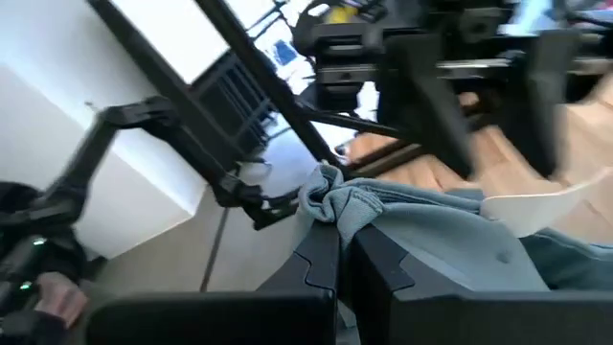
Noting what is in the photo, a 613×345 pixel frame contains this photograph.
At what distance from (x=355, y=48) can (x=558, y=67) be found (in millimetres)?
106

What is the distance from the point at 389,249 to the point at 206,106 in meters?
2.778

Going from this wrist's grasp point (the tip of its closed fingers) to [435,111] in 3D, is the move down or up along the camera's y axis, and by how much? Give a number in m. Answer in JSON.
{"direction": "up", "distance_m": 0.049}

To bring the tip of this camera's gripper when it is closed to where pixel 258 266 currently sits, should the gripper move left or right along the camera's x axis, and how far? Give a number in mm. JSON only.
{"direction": "left", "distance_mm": 339}

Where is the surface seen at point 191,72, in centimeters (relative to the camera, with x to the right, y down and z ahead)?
(-99.4, -83.1, 253.6)

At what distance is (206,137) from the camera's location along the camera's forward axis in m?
2.777

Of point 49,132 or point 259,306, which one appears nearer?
point 259,306

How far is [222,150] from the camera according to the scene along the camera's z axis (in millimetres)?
2857

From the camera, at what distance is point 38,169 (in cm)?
246.4

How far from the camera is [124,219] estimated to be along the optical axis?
9.381 feet

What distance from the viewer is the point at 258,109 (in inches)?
123.18

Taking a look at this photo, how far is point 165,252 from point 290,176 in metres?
1.339

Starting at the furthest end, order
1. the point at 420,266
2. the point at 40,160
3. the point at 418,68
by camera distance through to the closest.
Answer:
1. the point at 40,160
2. the point at 418,68
3. the point at 420,266

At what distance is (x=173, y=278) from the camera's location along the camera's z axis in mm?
2349

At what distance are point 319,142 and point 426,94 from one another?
0.517 metres

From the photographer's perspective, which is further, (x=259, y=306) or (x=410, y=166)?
(x=410, y=166)

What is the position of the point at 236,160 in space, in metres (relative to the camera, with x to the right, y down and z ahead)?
(-0.716, -0.123, 2.929)

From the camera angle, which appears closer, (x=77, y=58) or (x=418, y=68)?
(x=418, y=68)

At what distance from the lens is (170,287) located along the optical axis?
2.280 meters

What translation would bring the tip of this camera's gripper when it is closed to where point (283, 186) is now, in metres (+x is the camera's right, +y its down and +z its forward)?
(-0.228, 0.081, 2.309)

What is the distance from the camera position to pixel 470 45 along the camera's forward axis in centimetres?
18.4

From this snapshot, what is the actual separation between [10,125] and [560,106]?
314.7 cm

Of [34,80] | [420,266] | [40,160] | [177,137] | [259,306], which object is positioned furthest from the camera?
[40,160]

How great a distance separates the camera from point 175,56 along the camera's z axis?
2433mm

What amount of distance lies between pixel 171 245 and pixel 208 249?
606 mm

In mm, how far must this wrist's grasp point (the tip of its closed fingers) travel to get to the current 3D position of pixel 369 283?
38

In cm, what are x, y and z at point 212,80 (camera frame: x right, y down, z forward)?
(-87.2, -80.8, 269.9)
